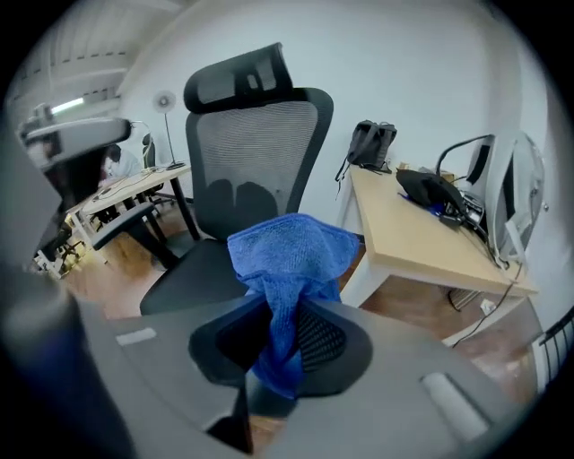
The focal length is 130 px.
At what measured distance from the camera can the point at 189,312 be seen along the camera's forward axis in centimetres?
5.8

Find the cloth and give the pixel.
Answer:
(291,255)

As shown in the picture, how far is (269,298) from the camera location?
3.45 inches

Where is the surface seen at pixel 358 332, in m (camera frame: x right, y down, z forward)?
(0.032, 0.048, 0.049)

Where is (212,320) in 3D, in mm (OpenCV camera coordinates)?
(-38, 47, 55)

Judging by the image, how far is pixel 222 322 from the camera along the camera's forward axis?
56 millimetres

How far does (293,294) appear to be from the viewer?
89 millimetres

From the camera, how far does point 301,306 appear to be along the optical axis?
0.290 ft

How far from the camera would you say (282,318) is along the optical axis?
0.086 meters

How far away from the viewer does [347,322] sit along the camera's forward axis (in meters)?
0.058

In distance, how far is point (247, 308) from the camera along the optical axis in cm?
7.4
